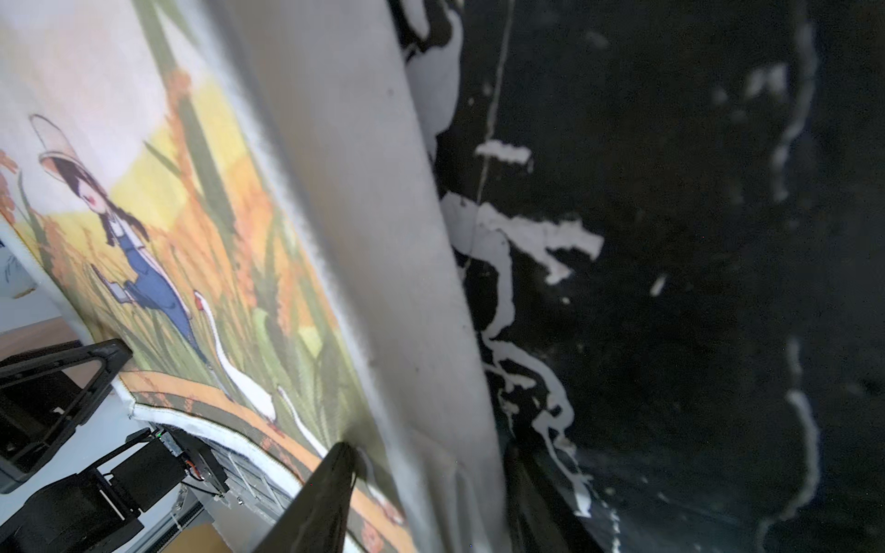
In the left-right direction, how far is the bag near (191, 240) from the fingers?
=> Left by 66 mm.
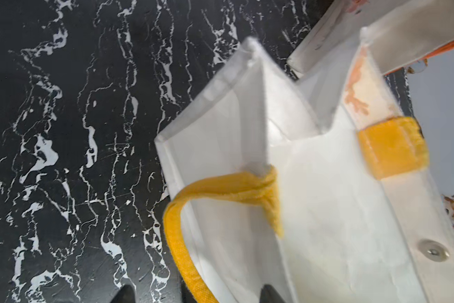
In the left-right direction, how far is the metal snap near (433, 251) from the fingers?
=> Right by 177 mm.
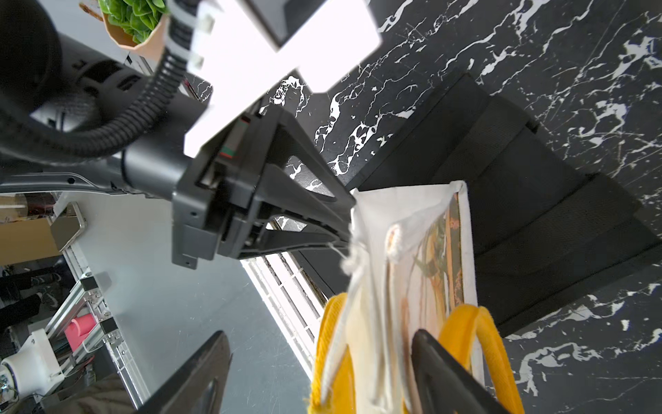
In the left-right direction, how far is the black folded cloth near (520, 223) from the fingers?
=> Right by 222 mm.
